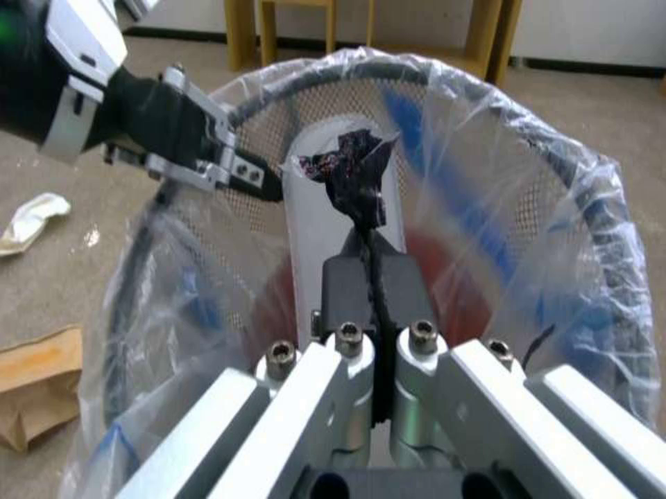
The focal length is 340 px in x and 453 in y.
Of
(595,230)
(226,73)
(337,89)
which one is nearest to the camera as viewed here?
(595,230)

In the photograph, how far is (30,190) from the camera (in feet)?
3.03

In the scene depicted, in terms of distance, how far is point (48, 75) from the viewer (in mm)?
139

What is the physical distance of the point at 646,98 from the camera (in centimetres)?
171.5

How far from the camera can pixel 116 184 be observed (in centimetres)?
94.9

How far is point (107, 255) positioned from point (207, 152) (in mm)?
716

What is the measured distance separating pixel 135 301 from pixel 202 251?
0.05 m

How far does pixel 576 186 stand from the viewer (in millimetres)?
164

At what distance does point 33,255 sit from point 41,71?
2.726 ft

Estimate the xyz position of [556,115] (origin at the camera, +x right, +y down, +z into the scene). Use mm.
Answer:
(1003, -447, 1509)

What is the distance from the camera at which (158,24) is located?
2002 millimetres

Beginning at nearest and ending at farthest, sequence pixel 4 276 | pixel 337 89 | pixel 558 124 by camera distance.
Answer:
pixel 337 89
pixel 4 276
pixel 558 124

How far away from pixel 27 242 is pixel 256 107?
85.6 centimetres

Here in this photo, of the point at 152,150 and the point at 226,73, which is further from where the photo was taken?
the point at 226,73

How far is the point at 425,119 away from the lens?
225mm

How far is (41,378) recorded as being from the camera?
467mm

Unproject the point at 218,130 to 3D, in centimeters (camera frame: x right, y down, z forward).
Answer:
(-6.6, -5.0, 19.3)

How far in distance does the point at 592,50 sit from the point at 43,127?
253.6cm

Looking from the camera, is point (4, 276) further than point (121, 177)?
No

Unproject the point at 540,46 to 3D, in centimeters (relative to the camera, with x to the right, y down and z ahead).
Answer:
(119.9, -88.0, 195.0)

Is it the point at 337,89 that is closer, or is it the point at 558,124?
the point at 337,89

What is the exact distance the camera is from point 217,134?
0.633 ft

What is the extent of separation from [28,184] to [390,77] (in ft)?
3.81
